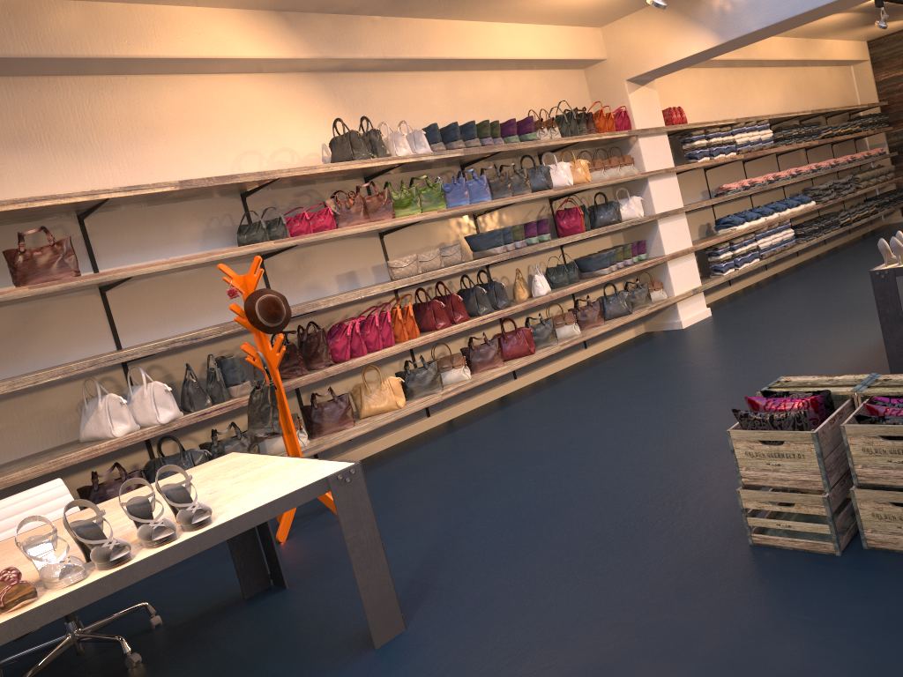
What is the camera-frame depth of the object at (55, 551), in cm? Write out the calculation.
Edges: (25, 518), (71, 584)
True size across the view ≈ 26.4 cm
Size in pixels = √((71 − 25)² + (584 − 518)²) = 80 px
Focal length ≈ 770 px
Distance from the camera = focal length × true size / size in pixels = 770 × 26.4 / 80 = 254.1 cm
